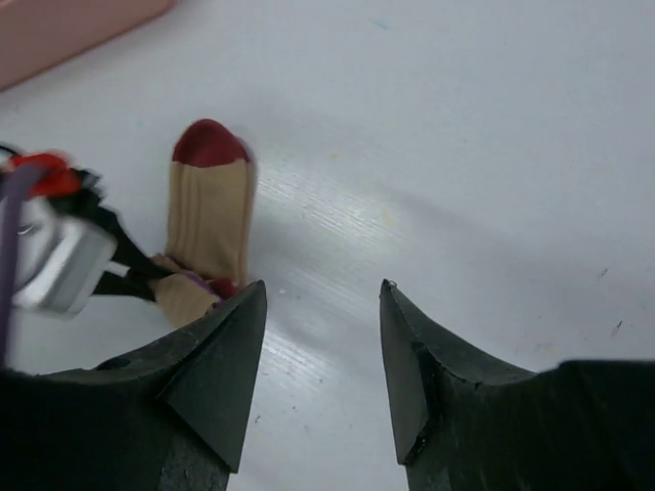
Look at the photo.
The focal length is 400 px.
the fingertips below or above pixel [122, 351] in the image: above
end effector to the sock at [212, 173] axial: 19.1 centimeters
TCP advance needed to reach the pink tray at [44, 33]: 32.6 centimeters
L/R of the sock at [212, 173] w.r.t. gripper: left
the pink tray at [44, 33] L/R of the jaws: left
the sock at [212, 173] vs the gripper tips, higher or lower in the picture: higher
